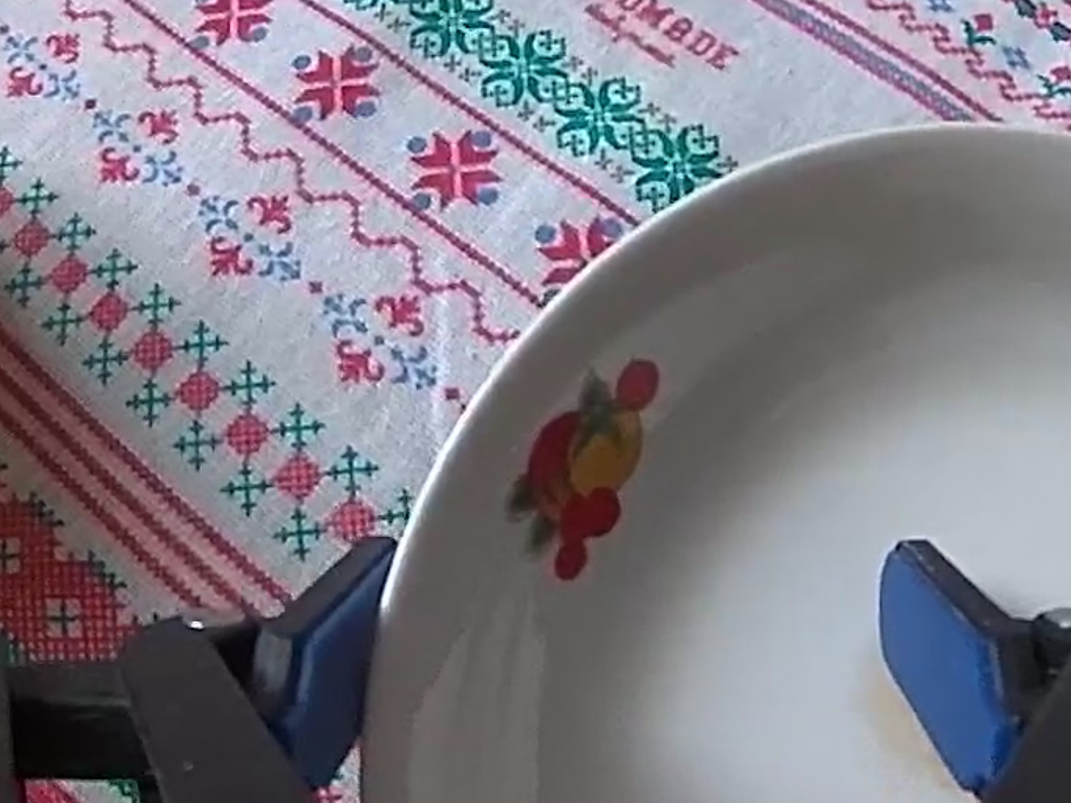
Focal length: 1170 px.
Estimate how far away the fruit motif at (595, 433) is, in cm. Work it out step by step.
True size ≈ 2.6 cm
Edge pixels: (545, 550), (625, 365)
Apparent size = sqrt((625 - 545)^2 + (550 - 365)^2) = 202 px
Distance from the camera = focal length * true size / apparent size = 1170 * 2.6 / 202 = 15.1 cm
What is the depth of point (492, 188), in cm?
19.6
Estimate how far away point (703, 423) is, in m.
0.16
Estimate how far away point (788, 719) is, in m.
0.15
